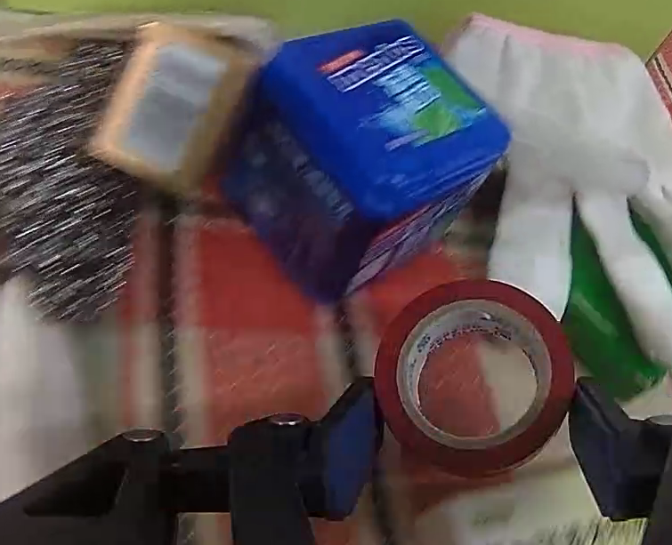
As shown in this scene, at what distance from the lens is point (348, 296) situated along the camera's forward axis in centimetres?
19.4

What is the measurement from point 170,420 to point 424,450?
6.3 cm

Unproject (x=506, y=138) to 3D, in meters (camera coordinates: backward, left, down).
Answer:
(-0.171, -0.045, -0.036)

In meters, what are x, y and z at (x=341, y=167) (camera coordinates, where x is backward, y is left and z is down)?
(-0.153, -0.001, -0.024)

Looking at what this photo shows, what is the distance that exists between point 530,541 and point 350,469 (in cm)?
7.9

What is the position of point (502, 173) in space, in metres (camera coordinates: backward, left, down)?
(-0.225, -0.058, -0.035)

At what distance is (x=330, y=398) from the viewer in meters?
0.175

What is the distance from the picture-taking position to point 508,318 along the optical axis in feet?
0.478

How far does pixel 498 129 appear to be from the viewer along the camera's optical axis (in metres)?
0.171

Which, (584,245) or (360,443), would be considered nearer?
(360,443)

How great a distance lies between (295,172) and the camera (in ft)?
0.543

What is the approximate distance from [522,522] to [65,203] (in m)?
0.142

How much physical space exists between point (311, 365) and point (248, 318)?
0.021m

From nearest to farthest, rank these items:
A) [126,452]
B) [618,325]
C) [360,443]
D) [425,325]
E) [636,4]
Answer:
[126,452] < [360,443] < [425,325] < [618,325] < [636,4]

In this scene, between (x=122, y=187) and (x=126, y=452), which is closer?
(x=126, y=452)

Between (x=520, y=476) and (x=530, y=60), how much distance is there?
0.471 ft

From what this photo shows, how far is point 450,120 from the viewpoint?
16.5cm

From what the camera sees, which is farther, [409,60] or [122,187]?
[409,60]

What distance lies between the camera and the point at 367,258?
0.555 feet

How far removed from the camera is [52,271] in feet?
0.472

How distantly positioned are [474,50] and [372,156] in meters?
0.093

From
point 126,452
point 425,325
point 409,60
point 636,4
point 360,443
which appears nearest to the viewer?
point 126,452

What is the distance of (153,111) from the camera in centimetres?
12.8
